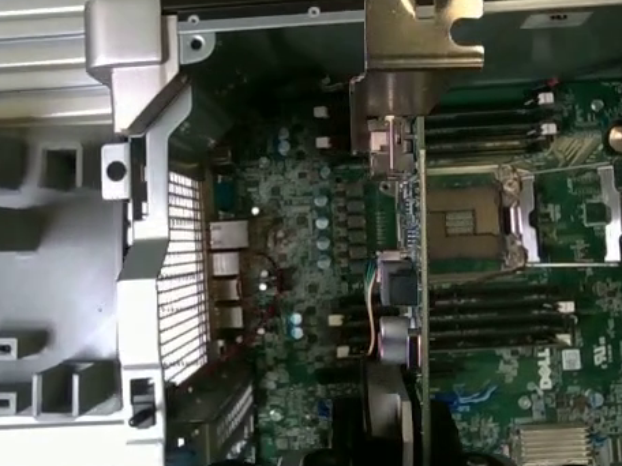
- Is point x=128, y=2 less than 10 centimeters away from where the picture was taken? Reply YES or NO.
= NO
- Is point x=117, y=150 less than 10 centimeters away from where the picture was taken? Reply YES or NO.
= NO
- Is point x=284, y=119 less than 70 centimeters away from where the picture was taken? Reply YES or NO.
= YES
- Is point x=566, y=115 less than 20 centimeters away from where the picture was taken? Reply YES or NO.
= NO
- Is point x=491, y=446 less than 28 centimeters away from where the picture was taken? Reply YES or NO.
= NO
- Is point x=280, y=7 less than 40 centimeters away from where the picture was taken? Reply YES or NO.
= YES
